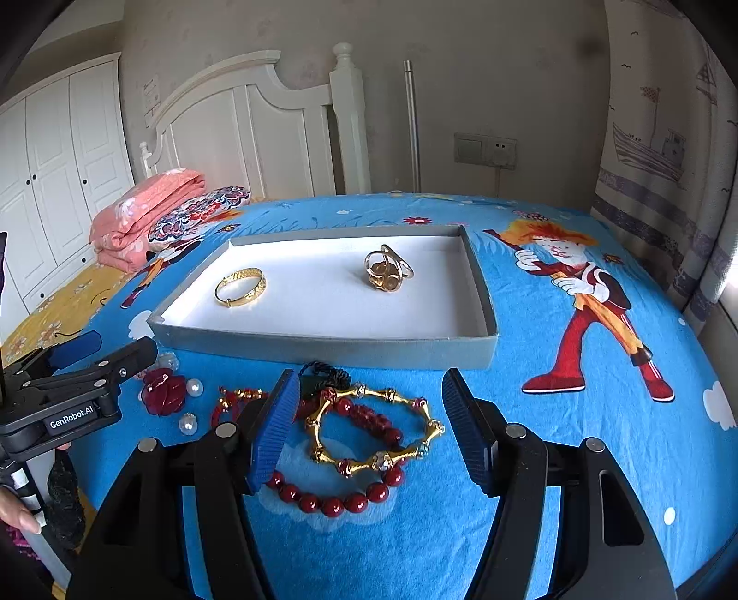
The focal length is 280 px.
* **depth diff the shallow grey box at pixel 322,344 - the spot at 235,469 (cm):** 11.6
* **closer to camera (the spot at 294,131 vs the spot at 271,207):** spot at 271,207
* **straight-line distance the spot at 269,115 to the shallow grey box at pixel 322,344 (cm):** 97.7
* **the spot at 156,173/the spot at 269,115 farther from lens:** spot at 156,173
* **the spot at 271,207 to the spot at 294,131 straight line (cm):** 50.2
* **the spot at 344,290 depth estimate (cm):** 26.5
